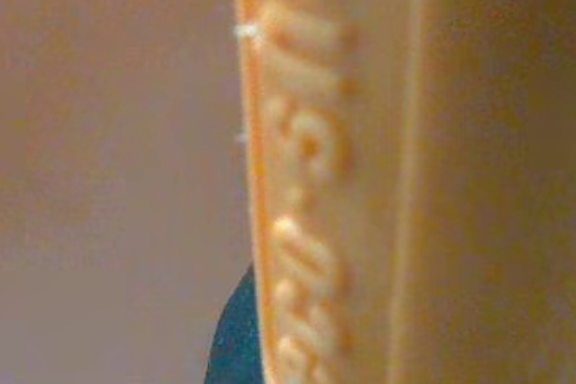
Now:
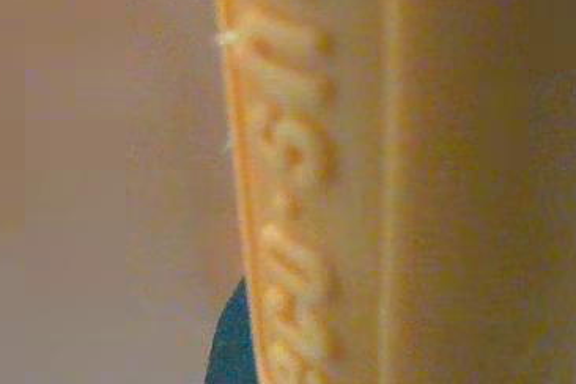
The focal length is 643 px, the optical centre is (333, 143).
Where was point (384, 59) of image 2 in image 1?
moved
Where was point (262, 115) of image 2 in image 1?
moved
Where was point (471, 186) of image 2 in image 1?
moved
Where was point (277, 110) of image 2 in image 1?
moved
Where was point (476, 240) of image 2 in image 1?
moved
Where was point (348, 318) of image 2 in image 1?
moved
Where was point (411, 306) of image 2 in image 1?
moved
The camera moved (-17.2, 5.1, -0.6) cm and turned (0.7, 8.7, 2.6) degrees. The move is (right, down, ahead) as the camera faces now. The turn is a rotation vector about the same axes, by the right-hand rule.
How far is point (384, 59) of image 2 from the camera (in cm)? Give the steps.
Match in image 1: it moved, so can't triangulate
Depth ~ 5.1 cm
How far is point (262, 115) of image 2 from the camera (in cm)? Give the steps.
Match in image 1: it moved, so can't triangulate
Depth ~ 6.2 cm
